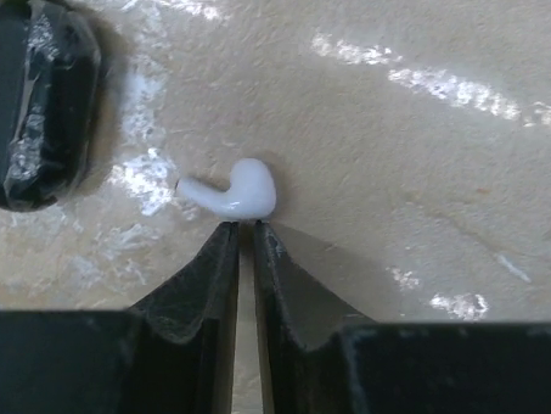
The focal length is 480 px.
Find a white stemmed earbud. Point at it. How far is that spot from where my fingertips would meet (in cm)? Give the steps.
Where the fingertips would meet: pixel (244, 233), depth ≈ 14.9 cm
White stemmed earbud: pixel (248, 199), depth ≈ 14.6 cm
Ahead = object depth - fingertip depth = 14.6 - 14.9 = -0.3 cm
Right of the fingertips ≈ 0.1 cm
Down from the fingertips ≈ -1.1 cm
Distance = sqrt(ahead^2 + right^2 + down^2) = sqrt((-0.3)^2 + 0.1^2 + (-1.1)^2) = 1.1 cm
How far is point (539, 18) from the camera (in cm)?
13.0
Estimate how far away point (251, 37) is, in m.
0.144
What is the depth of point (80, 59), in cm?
13.7
